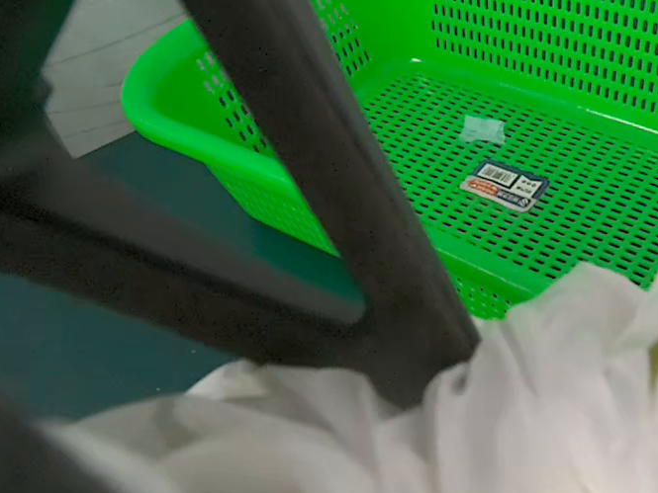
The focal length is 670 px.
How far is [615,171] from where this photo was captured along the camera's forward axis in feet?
1.478

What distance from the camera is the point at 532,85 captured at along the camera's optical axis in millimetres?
532

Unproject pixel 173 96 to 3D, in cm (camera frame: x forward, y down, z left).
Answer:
(47.8, -8.4, 8.7)

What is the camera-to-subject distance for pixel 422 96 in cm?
57.0

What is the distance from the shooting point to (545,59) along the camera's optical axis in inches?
20.24

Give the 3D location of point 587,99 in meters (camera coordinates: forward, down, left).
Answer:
(0.501, -0.108, -0.199)

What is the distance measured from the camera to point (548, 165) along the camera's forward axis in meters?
0.474

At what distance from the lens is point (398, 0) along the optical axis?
585 mm

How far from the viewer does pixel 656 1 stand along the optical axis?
430 mm

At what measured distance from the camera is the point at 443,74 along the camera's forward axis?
1.920 feet

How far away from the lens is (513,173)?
1.568 ft
